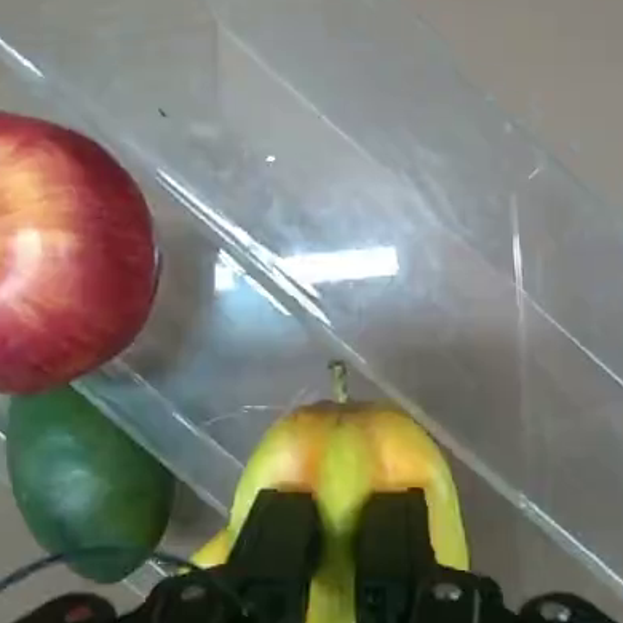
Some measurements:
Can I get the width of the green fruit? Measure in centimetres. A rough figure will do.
5cm
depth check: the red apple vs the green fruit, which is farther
The green fruit
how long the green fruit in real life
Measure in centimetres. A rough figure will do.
8cm
